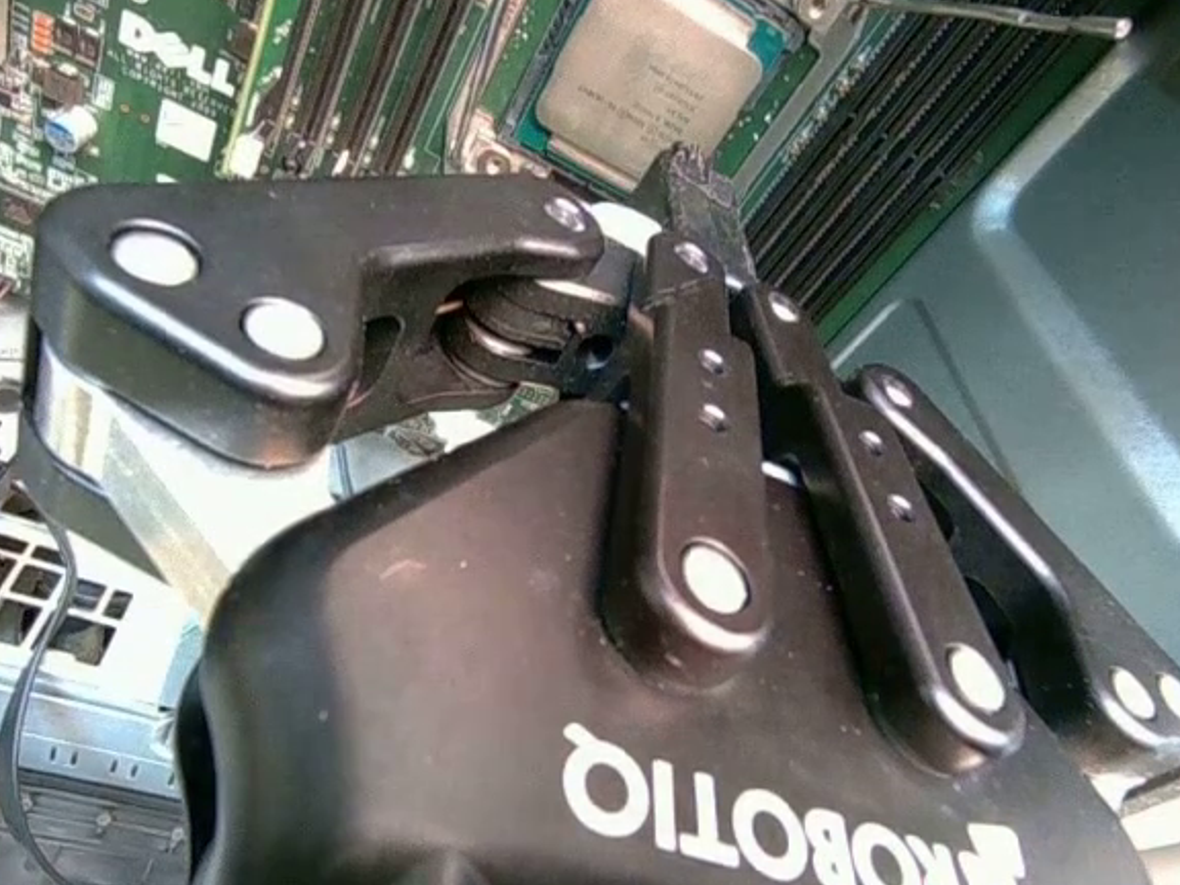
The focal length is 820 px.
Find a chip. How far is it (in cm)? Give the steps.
Position in the image: (654, 72)
Edges: (568, 37), (730, 124)
Span in the image = √((730 − 568)² + (124 − 37)²) = 184 px
Actual span ≈ 4.3 cm
Distance from the camera = focal length × actual span ÷ span in the image = 820 × 4.3 ÷ 184 = 19.2 cm
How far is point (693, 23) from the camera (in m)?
0.181
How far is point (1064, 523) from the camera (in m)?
0.176
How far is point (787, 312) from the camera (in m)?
0.137
